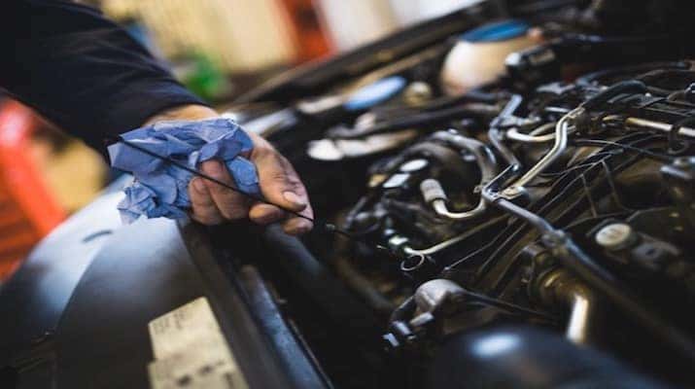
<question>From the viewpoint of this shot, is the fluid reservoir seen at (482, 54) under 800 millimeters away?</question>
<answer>no</answer>
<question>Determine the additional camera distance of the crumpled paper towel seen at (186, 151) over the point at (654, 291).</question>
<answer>roughly 221 millimeters</answer>
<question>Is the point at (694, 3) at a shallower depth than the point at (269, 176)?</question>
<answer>no</answer>
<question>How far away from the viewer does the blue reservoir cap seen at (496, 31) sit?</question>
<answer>roughly 1083 millimeters</answer>
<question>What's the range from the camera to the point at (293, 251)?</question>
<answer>roughly 851 millimeters</answer>
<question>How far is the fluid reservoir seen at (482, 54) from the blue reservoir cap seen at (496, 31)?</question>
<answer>roughly 58 millimeters</answer>
